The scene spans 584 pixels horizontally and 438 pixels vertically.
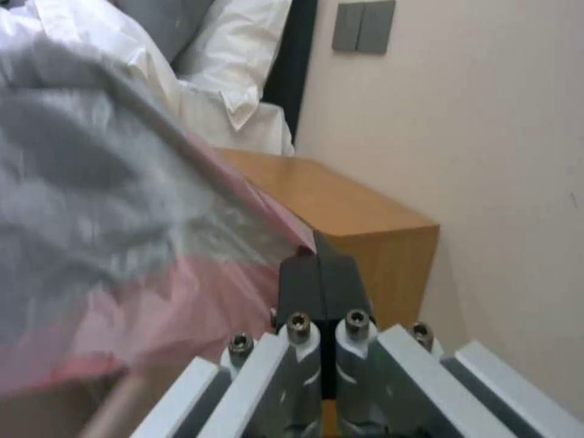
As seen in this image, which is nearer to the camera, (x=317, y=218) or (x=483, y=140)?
(x=317, y=218)

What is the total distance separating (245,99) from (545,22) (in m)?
0.60

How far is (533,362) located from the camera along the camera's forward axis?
19.47 inches

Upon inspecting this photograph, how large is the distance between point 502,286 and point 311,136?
0.56 m

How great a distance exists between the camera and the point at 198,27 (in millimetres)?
807

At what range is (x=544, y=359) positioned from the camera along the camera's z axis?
0.48 metres

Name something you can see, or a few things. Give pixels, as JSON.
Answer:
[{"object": "garbage bag", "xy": [152, 255]}]

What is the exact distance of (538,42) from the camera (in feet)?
1.57

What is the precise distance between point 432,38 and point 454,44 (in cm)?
4.9

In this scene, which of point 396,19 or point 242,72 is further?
point 242,72

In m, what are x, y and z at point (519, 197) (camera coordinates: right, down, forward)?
(0.392, -0.030, 0.503)

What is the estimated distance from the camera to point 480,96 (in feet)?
1.79

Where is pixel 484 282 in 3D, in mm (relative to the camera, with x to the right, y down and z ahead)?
(360, 86, 548)

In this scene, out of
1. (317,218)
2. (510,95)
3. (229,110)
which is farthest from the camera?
(229,110)

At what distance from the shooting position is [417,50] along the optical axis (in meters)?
0.63

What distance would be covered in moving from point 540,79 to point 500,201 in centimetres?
15.8

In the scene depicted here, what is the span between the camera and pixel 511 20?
0.50 m

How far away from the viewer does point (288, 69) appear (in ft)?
2.85
